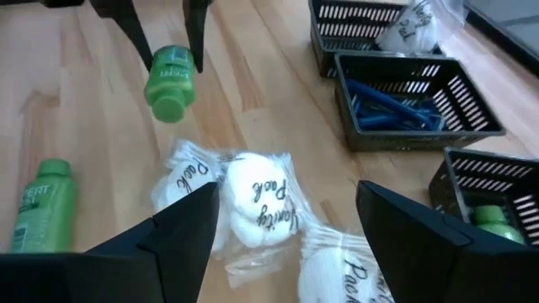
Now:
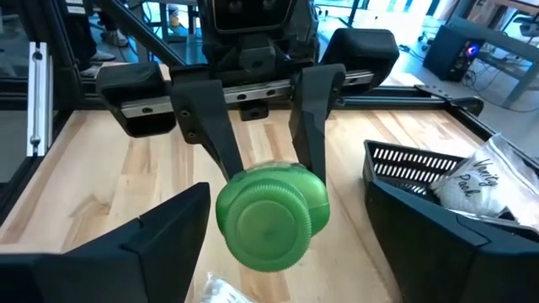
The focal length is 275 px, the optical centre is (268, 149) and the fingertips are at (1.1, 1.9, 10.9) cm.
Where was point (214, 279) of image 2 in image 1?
[176, 139]
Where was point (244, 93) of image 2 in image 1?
out of view
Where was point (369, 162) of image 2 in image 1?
[314, 25]
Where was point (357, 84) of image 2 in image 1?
out of view
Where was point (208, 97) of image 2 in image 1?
out of view
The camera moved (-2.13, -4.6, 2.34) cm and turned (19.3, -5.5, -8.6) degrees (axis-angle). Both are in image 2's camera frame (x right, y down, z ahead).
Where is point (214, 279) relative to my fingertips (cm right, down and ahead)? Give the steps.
Match in image 1: (176, 139)
Lens distortion: small
Without the rotation = (176, 139) rotated by (-19.3, 5.5, 8.6) degrees = (197, 221)
Shift in y = 221 − 279 = -58 px
Pixels from centre = 221 − 149 = 72 px
Depth = (focal length × move down − pixels from centre × move ahead) ÷ shift = (275 × (-4.6) − 72 × 2.34) ÷ (-58) = (-1265 − 168.48) ÷ (-58) = -1433.48 ÷ (-58) = 24.7 cm
Right of the camera = (x − centre x) × depth ÷ focal length = (214 − 268) × 24.7 ÷ 275 = -4.9 cm
Down from the camera = (y − centre y) × depth ÷ focal length = (279 − 149) × 24.7 ÷ 275 = 11.7 cm
From the fingertips = (right, down, depth) − fingertips = (-4.9, 11.7, 24.7) − (1.1, 1.9, 10.9) = (-6.0, 9.8, 13.8) cm
Would the fingertips close on that exact spot? no
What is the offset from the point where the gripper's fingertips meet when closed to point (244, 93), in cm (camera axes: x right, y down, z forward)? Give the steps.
Match in image 1: out of view, so can't triangulate
Estimated depth ≈ 17.6 cm
Right of the camera = (x − centre x) × depth ÷ focal length = (244 − 268) × 17.6 ÷ 275 = -1.5 cm
Down from the camera = (y − centre y) × depth ÷ focal length = (93 − 149) × 17.6 ÷ 275 = -3.6 cm
From the fingertips = (right, down, depth) − fingertips = (-1.5, -3.6, 17.6) − (1.1, 1.9, 10.9) = (-2.6, -5.5, 6.7) cm
Would the fingertips close on that exact spot? no
